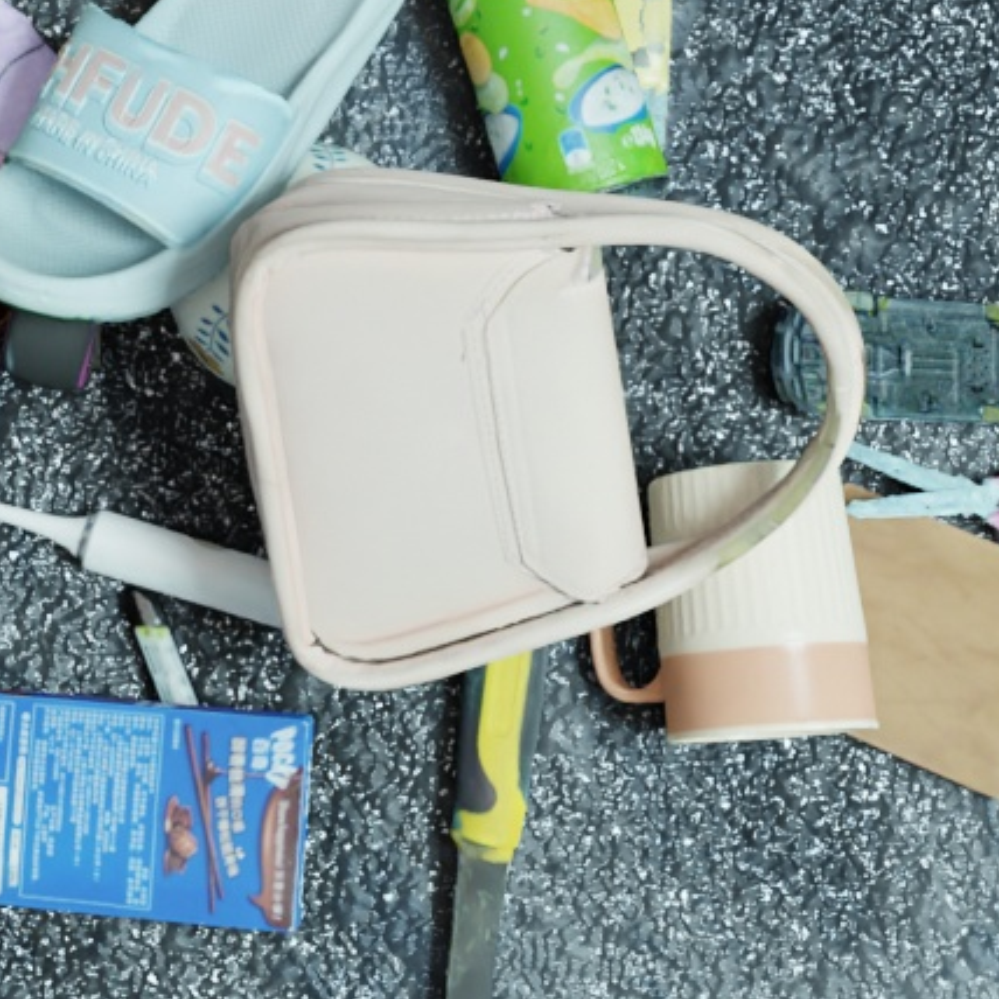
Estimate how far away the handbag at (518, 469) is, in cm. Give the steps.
Opposite edges: (237, 405), (862, 405)
Physical span ≈ 23.7 cm
Span in the image = 862 - 237 = 625 px
Focal length ≈ 2140 px
Distance = focal length · physical span / span in the image = 2140 · 23.7 / 625 = 81.1 cm
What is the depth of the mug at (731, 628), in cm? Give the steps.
Opposite edges: (591, 635), (868, 635)
Physical span ≈ 11.3 cm
Span in the image = 868 - 591 = 277 px
Distance = focal length · physical span / span in the image = 2140 · 11.3 / 277 = 87.3 cm
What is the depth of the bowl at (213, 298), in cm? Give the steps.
Opposite edges: (333, 141), (194, 358)
Physical span ≈ 10.8 cm
Span in the image = √((333 - 194)² + (358 - 141)²) = 258 px
Distance = focal length · physical span / span in the image = 2140 · 10.8 / 258 = 89.6 cm
